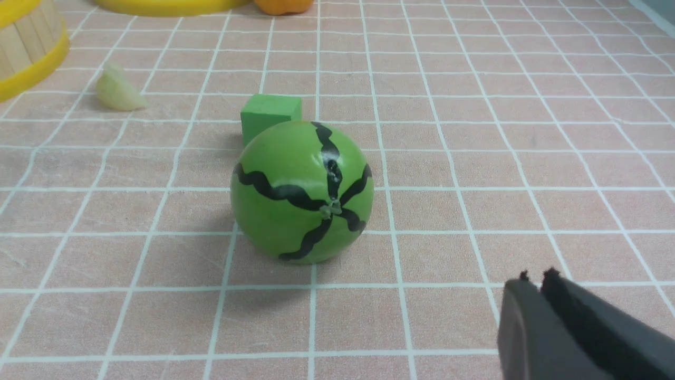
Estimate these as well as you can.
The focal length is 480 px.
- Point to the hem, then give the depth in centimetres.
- I can't spot any hem.
- How far is the spot at pixel (x=195, y=165) from me, looking through this camera? Tell me briefly.
- 34.0 cm from the camera.
- depth of the green foam cube
Tell me briefly.
- Roughly 31.8 cm.
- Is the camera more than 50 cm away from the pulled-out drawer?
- I can't find the pulled-out drawer in this picture.
- Looking at this photo, what's the depth of the spot at pixel (x=420, y=203)? Tell me briefly.
- Roughly 31.5 cm from the viewpoint.
